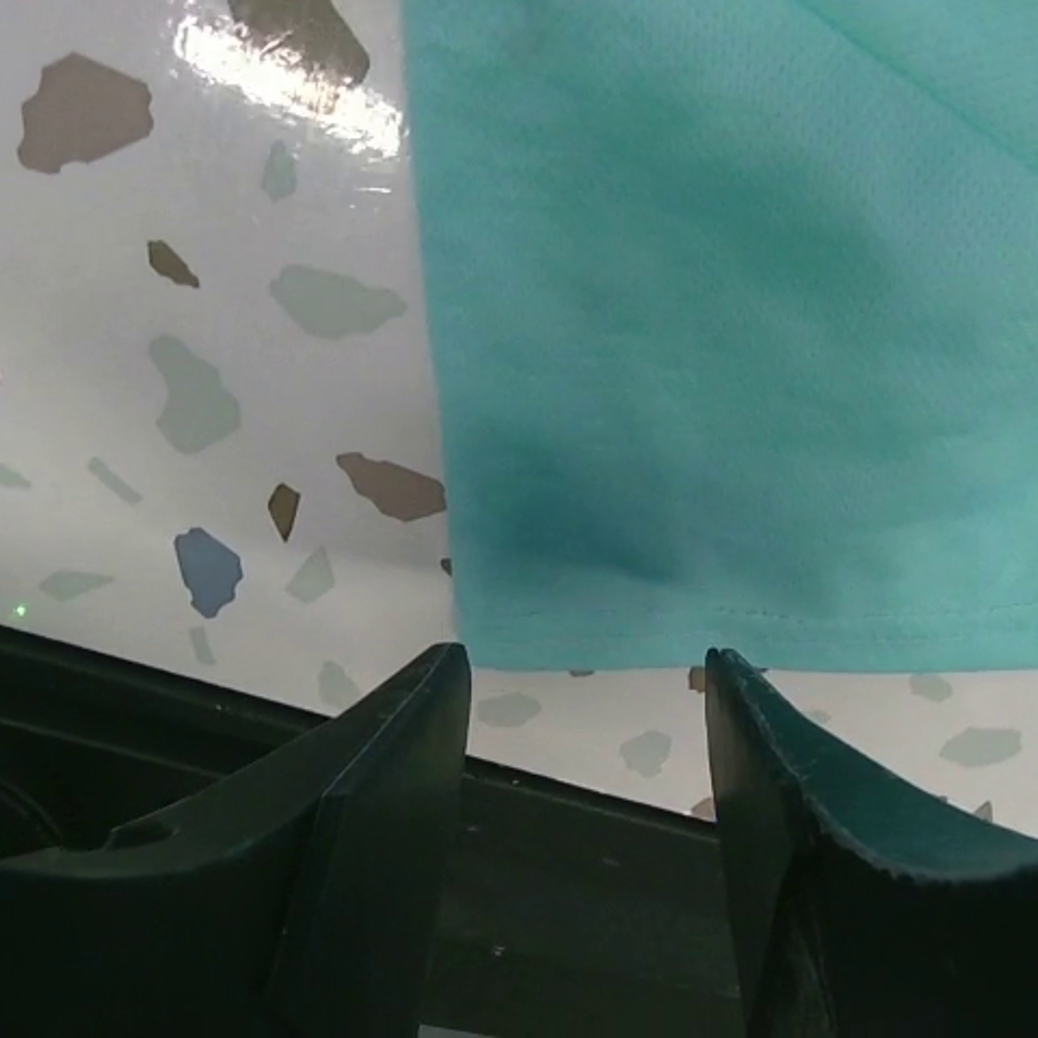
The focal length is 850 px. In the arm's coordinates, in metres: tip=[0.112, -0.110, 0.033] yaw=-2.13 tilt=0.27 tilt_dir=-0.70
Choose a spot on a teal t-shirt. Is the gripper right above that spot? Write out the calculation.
Teal t-shirt: at (868, 329)
Spot straight below the gripper: (583, 578)
Offset right in the picture ≈ 0.048 m
Offset up in the picture ≈ 0.053 m
Picture right, in the arm's axes = (cos(yaw), sin(yaw)) = (cos(-2.13), sin(-2.13)) = (-0.531, -0.848)
Picture up, in the arm's axes = (-sin(yaw), cos(yaw)) = (0.848, -0.531)
Move = offset right * picture right + offset up * picture up = 0.048 * (-0.531, -0.848) + 0.053 * (0.848, -0.531) = (0.019, -0.069) m
Target = tip + move = (0.112, -0.110) + (0.019, -0.069) = (0.131, -0.179) m
Distance to move = sqrt(0.019^2 + (-0.069)^2) = 0.072 m
Lined up (within 0.02 m)? 0.072 >= 0.02, so no
